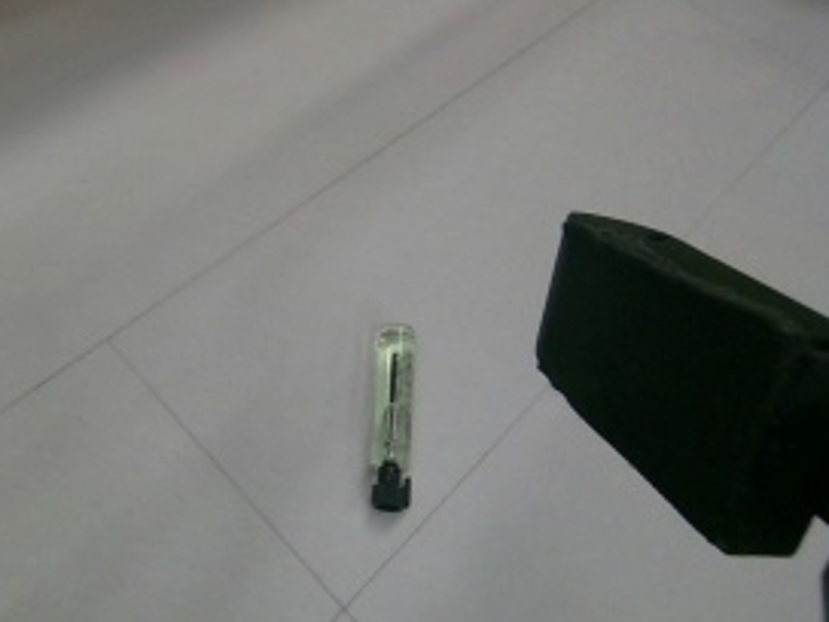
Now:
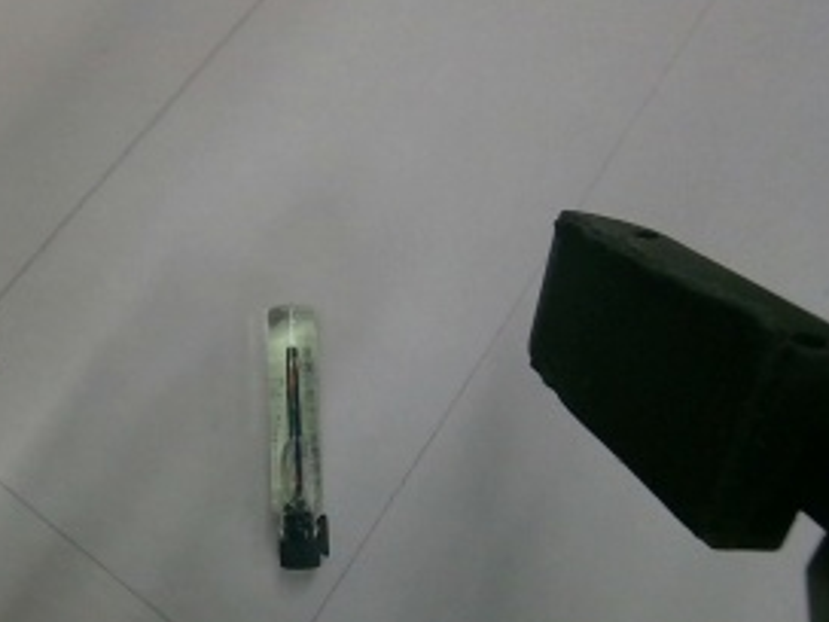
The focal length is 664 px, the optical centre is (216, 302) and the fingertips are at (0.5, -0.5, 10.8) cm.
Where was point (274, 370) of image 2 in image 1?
[381, 369]
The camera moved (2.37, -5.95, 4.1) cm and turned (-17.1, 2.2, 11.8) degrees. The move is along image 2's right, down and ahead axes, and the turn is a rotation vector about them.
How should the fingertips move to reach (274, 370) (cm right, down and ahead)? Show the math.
Match in image 1: (381, 369)
Lens distortion: small
Without the rotation = (381, 369) rotated by (17.1, -2.2, -11.8) degrees = (347, 137)
Shift in y = 137 − 370 = -233 px
Pixels from centre = 137 − 302 = -165 px
Depth = (focal length × move down − pixels from centre × move ahead) ÷ shift = (664 × (-5.95) − (-165) × 4.1) ÷ (-233) = (-3950.8 − (-676.5)) ÷ (-233) = -3274.3 ÷ (-233) = 14.1 cm
Right of the camera = (x − centre x) × depth ÷ focal length = (274 − 216) × 14.1 ÷ 664 = 1.2 cm
Down from the camera = (y − centre y) × depth ÷ focal length = (370 − 302) × 14.1 ÷ 664 = 1.4 cm
From the fingertips = (right, down, depth) − fingertips = (1.2, 1.4, 14.1) − (0.5, -0.5, 10.8) = (0.7, 1.9, 3.3) cm
If I closed now, would that point be between the fingertips? no
